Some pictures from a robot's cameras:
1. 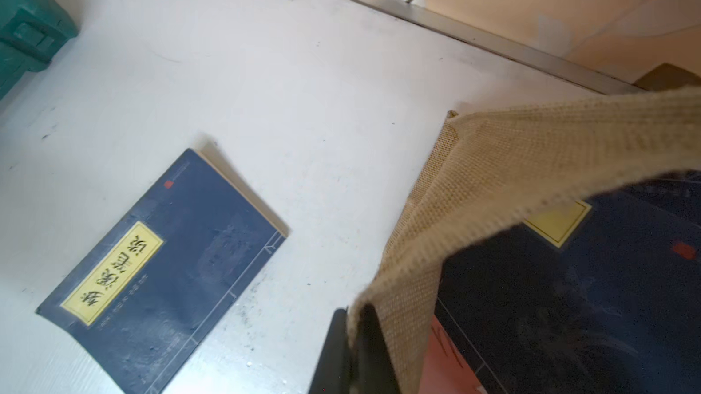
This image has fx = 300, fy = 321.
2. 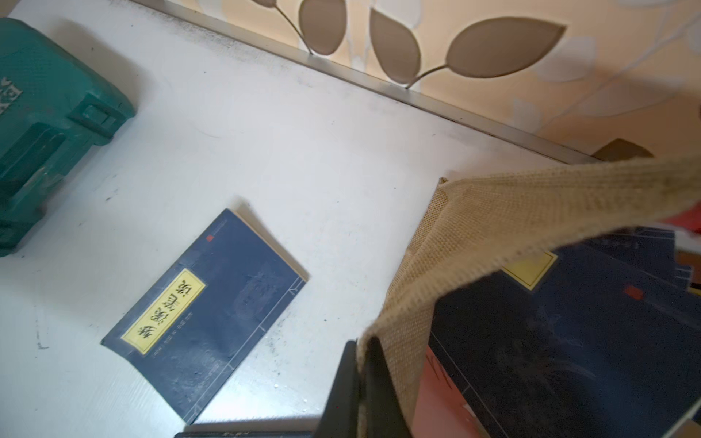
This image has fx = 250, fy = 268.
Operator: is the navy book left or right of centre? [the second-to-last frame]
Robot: left
